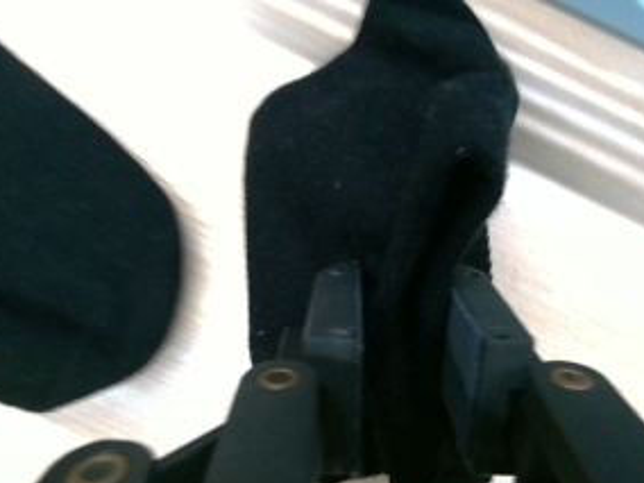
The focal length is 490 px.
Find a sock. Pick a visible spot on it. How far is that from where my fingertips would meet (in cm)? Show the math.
Where the fingertips would meet: pixel (394, 300), depth ~ 11.2 cm
Sock: pixel (26, 232), depth ~ 12.2 cm
Ahead = object depth - fingertip depth = 12.2 - 11.2 = 1.0 cm
Right of the fingertips ~ -9.1 cm
Down from the fingertips ~ -1.6 cm
Distance = sqrt(ahead**2 + right**2 + down**2) = sqrt(1.0**2 + (-9.1)**2 + (-1.6)**2) = 9.3 cm
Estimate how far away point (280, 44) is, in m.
0.14
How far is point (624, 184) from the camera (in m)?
0.14
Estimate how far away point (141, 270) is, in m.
0.13
